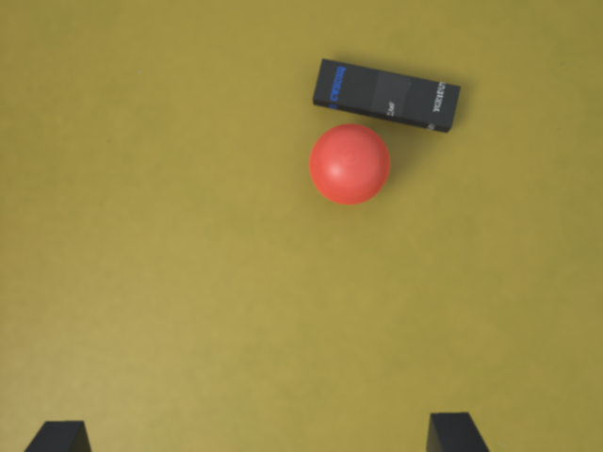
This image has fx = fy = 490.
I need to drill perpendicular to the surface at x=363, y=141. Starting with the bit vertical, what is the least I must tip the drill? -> Around 29 degrees.
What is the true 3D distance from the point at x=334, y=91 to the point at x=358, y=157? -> Around 2.4in.
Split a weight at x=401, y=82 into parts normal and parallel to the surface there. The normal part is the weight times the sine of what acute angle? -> Around 90 degrees.
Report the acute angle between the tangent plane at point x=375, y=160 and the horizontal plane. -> Around 37 degrees.
